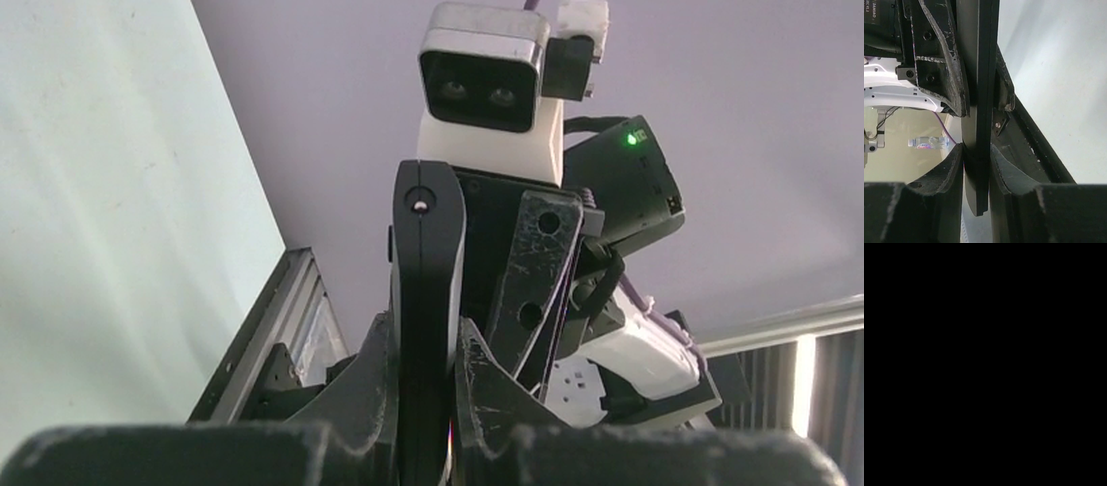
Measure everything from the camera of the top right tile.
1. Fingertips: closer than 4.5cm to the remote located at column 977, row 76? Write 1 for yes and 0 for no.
0
